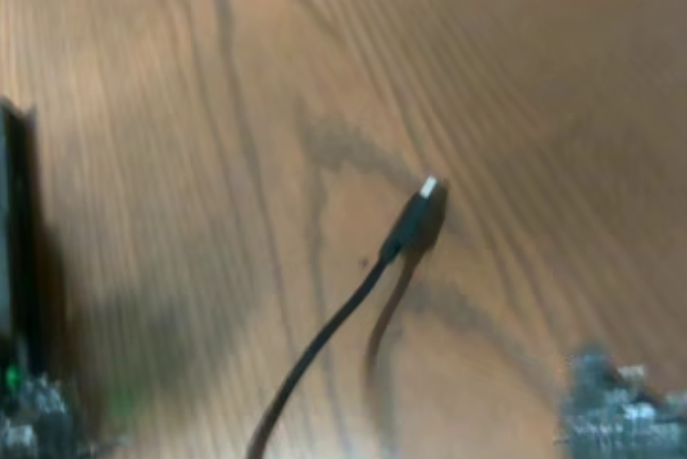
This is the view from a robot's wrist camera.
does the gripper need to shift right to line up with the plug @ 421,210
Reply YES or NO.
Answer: YES
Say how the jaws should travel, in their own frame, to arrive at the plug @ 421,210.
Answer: 0.051 metres right, 0.044 metres down, 0.179 metres forward
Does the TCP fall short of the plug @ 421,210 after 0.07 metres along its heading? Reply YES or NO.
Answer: YES
